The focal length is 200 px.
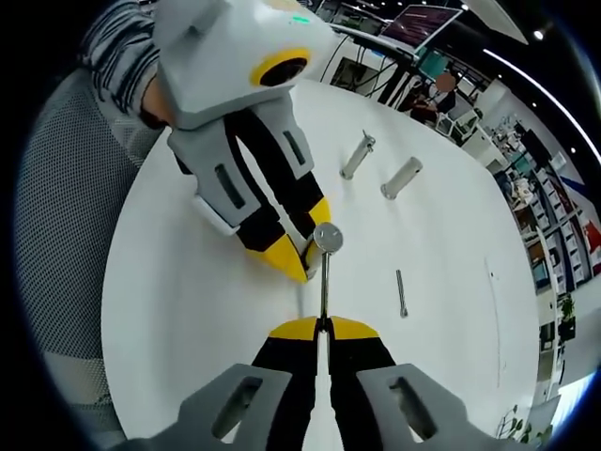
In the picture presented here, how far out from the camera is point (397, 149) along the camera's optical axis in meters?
0.33

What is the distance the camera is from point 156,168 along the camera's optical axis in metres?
0.17

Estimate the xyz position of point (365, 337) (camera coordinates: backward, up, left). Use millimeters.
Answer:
(-80, -50, -25)

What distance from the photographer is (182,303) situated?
0.13 metres

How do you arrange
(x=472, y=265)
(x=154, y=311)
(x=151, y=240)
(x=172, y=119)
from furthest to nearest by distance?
(x=472, y=265) → (x=151, y=240) → (x=154, y=311) → (x=172, y=119)

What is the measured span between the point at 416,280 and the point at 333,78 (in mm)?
2391

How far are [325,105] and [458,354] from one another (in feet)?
1.55

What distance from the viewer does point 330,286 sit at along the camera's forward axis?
17.3 cm

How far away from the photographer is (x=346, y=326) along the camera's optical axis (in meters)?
0.10

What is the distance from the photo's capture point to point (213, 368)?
0.363 ft

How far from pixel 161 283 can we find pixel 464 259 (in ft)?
1.32

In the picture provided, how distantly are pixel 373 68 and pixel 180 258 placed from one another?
79.31 inches

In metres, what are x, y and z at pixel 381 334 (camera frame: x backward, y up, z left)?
(-0.165, -0.100, -0.067)

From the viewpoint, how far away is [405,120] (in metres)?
0.44

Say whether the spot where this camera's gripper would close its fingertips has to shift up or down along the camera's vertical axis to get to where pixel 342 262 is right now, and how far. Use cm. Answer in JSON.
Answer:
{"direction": "up", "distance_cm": 3.1}

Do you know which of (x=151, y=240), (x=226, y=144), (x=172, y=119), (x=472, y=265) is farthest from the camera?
(x=472, y=265)

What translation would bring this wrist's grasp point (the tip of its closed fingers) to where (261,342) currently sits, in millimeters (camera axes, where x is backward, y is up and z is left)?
(-8, -26, 43)

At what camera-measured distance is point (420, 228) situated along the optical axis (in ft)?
0.82

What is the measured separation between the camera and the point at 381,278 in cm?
19.3

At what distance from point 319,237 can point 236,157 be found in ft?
0.22

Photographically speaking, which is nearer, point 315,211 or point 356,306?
point 315,211

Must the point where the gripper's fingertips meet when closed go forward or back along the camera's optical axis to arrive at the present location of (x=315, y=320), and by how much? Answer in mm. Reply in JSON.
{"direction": "back", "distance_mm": 21}

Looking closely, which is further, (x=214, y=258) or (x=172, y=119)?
(x=214, y=258)

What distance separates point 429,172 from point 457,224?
11.9 cm

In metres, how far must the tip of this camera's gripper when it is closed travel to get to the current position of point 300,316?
0.03

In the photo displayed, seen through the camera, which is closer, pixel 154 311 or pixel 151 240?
pixel 154 311

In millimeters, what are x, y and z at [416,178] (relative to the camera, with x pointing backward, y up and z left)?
(-308, 89, -183)
